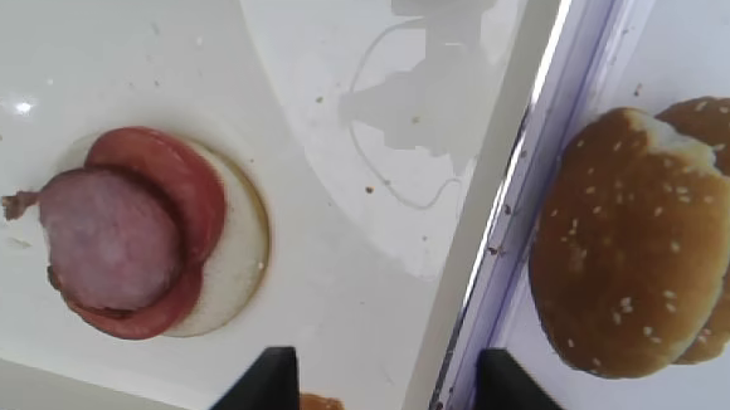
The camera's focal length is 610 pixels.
Euclidean distance the meat patty @ (x=112, y=230) to the seeded bun @ (x=632, y=252) (cm) = 18
the meat patty @ (x=112, y=230) span across (cm) = 5
more distant: the seeded bun @ (x=632, y=252) or the meat patty @ (x=112, y=230) = meat patty
width across the seeded bun @ (x=632, y=252) (cm) = 6
